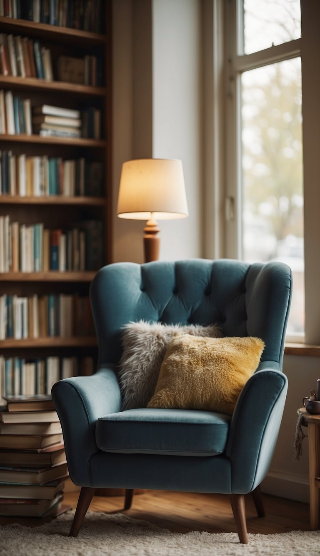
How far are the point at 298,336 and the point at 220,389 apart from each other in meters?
0.97

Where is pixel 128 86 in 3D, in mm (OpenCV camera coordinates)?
(-181, -1101, 3402)

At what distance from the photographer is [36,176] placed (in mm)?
3199

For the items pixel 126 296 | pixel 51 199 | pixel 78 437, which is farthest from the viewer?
pixel 51 199

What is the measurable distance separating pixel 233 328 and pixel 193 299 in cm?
25

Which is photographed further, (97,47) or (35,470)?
(97,47)

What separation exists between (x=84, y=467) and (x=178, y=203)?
1296 mm

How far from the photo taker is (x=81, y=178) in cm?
334

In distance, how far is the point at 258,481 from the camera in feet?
6.93

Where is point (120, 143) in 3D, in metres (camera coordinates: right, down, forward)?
(-0.23, -0.77, 3.38)

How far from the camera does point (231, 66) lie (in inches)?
133

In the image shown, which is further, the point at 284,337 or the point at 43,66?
the point at 43,66

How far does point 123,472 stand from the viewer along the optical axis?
211cm

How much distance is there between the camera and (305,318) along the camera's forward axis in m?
2.89

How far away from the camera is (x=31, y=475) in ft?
8.20

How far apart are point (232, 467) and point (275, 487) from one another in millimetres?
928

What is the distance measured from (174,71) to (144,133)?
0.39m

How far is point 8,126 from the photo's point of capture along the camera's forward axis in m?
3.13

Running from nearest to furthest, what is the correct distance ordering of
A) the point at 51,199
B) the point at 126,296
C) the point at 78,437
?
the point at 78,437 → the point at 126,296 → the point at 51,199

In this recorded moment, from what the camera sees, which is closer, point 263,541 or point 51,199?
point 263,541

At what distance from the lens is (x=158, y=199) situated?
2.75 meters

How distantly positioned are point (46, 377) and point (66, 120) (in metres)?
1.42

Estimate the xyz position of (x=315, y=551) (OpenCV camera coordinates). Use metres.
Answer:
(0.54, 0.94, 2.04)
